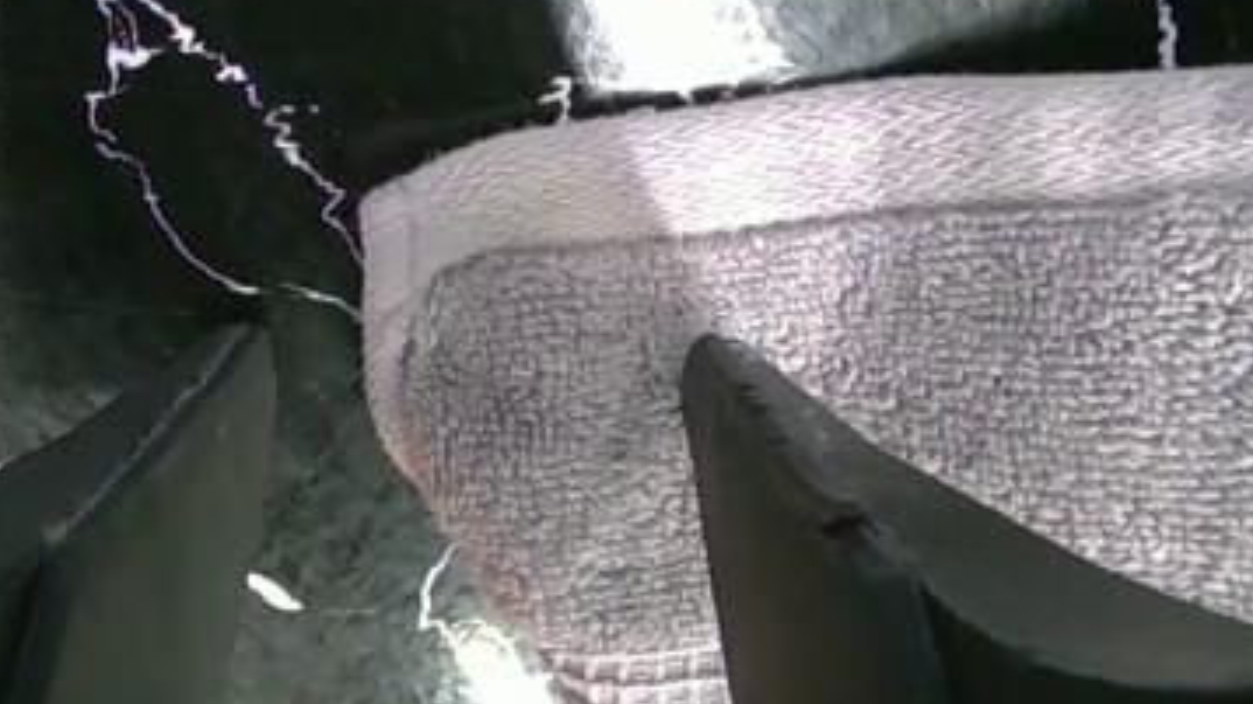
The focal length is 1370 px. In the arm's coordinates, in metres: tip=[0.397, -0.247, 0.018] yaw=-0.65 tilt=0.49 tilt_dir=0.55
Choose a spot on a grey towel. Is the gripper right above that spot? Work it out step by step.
Grey towel: at (1244, 330)
Going straight down, the gripper lands at: (472, 359)
Offset right in the picture ≈ 0.083 m
Offset up in the picture ≈ 0.004 m
Picture right, in the arm's axes = (cos(yaw), sin(yaw)) = (cos(-0.65), sin(-0.65)) = (0.796, -0.605)
Picture up, in the arm's axes = (-sin(yaw), cos(yaw)) = (0.605, 0.796)
Move = offset right · picture right + offset up · picture up = 0.083 · (0.796, -0.605) + 0.004 · (0.605, 0.796) = (0.068, -0.047) m
Goal = tip + move = (0.397, -0.247) + (0.068, -0.047) = (0.465, -0.294) m
Distance to move = √(0.068² + (-0.047)²) = 0.083 m
Lined up (within 0.02 m)? 0.083 ≥ 0.02, so no
